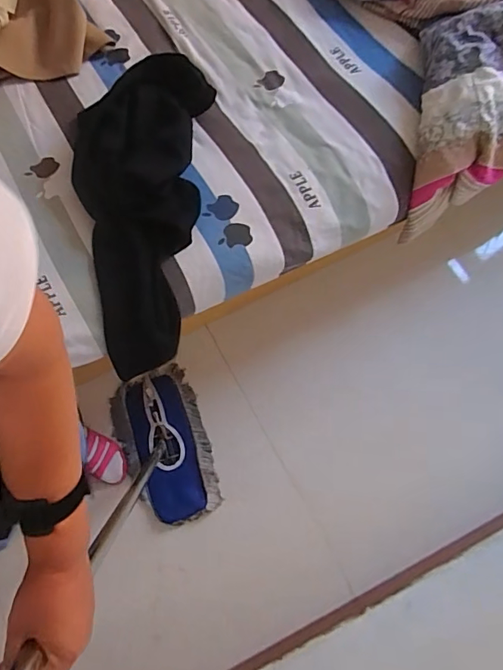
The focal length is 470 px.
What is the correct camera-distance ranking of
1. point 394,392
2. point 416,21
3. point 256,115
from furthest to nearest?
point 394,392, point 416,21, point 256,115

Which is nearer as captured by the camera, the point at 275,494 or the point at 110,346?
the point at 110,346

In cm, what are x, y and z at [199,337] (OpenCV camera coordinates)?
(-16.6, 0.5, 141.0)

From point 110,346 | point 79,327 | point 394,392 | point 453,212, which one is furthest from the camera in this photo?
point 453,212

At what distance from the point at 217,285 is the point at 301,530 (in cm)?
71.9

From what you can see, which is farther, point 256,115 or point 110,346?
point 256,115

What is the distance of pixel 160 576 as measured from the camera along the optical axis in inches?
48.32

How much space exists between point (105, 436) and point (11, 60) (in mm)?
990

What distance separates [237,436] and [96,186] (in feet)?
2.557

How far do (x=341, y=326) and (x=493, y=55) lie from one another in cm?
88.5

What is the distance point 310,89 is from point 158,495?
106.2cm

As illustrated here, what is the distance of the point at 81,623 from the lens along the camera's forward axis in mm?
416

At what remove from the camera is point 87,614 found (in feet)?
1.389

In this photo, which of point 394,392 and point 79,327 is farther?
point 394,392

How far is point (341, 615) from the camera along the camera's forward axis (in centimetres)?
121.6

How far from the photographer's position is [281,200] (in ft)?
3.236

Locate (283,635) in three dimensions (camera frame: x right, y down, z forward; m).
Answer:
(0.061, 0.724, 1.216)

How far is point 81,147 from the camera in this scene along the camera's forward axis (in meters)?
0.906

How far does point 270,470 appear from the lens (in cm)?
130.0

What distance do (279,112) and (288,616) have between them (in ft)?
3.928

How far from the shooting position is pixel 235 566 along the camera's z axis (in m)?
1.249

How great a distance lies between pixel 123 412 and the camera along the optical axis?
1.290 meters

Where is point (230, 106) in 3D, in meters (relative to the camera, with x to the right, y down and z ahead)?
(-0.055, -0.516, 1.049)
